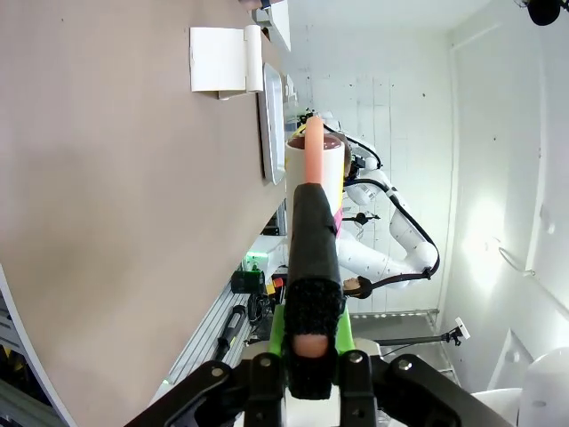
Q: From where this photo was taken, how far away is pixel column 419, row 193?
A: I'd say 149.3 inches.
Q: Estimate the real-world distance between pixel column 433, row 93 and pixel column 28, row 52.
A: It comes to 161.2 inches.
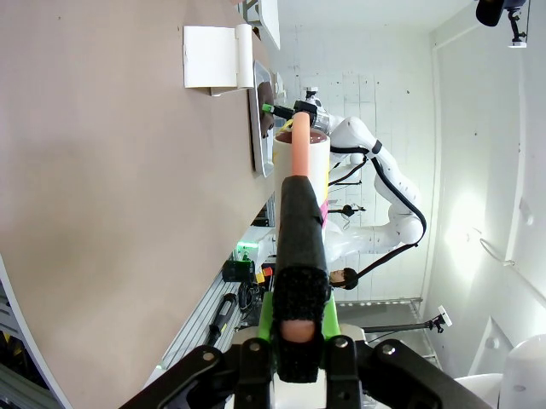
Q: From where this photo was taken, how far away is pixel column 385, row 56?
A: I'd say 134.1 inches.
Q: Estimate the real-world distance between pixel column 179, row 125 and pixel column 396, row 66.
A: It comes to 150.6 inches.
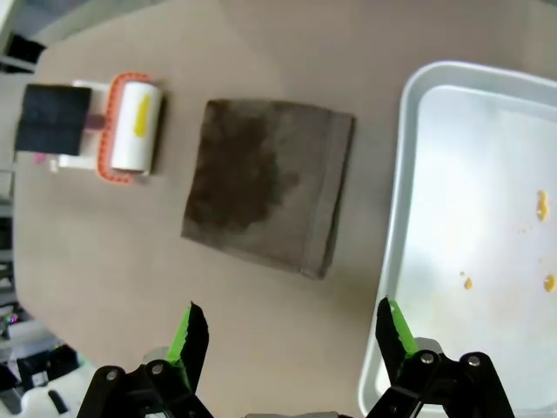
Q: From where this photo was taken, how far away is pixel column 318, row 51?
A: I'd say 12.1 inches.
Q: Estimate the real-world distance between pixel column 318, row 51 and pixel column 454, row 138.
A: It comes to 6.5 inches.
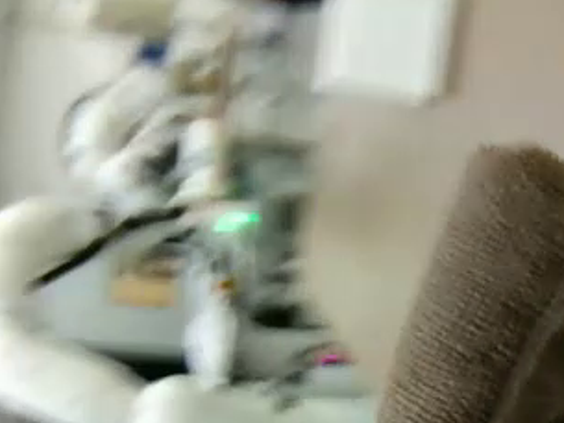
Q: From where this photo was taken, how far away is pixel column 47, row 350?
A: I'd say 35.7 inches.
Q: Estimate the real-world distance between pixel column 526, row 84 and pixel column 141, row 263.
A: It comes to 114.8 inches.
